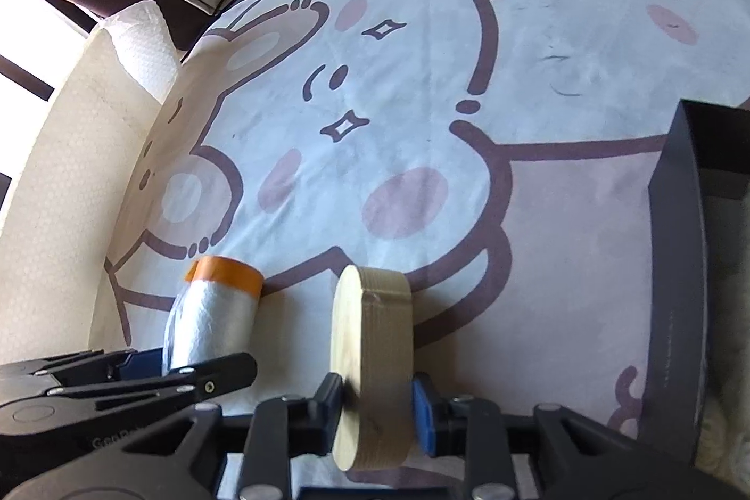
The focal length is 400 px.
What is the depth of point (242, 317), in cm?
20.8
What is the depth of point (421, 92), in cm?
23.3
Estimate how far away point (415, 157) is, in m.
0.220
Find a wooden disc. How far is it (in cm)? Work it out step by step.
Location: (373, 312)
Edge pixels: (370, 268), (372, 469)
Apparent size = √((372 - 370)² + (469 - 268)²) = 201 px
Real size ≈ 7.3 cm
Distance from the camera = focal length · real size / apparent size = 400 · 7.3 / 201 = 14.5 cm
